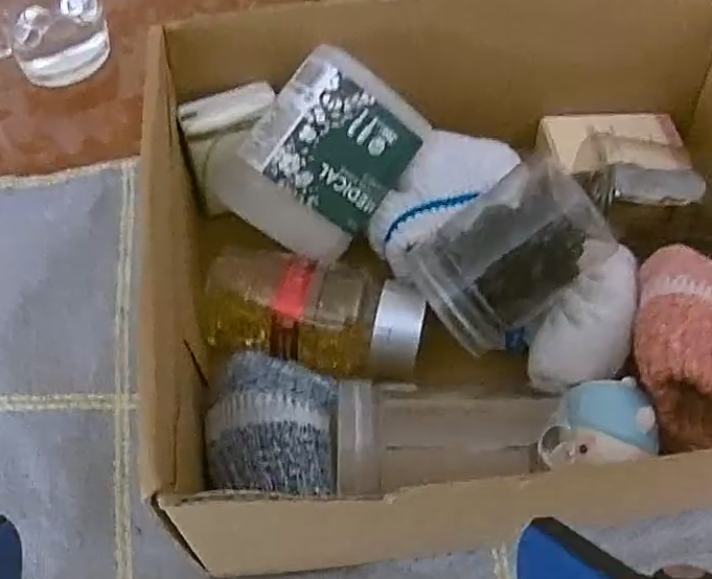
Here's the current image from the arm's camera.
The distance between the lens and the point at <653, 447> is 0.288 meters.
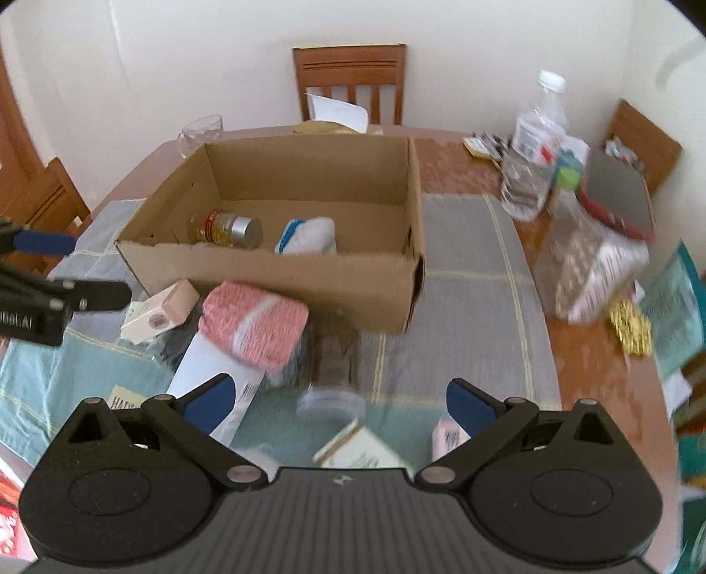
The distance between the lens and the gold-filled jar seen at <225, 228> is 0.366 meters.
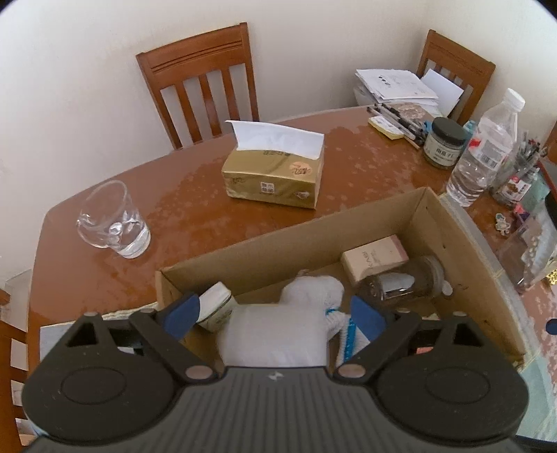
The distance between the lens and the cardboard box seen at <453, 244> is 0.228 meters.
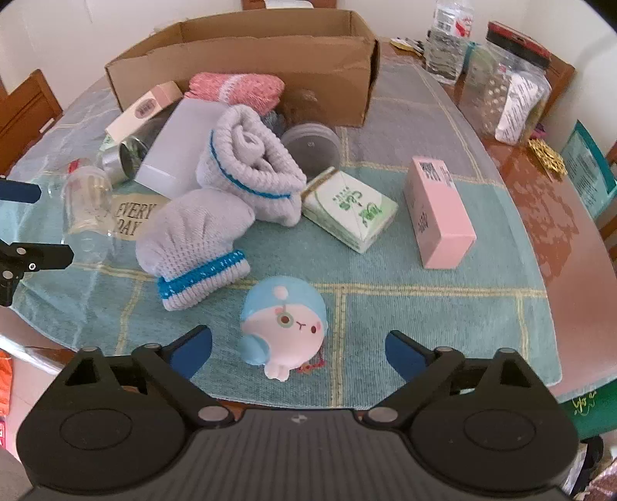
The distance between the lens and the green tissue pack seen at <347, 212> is 0.194 meters.
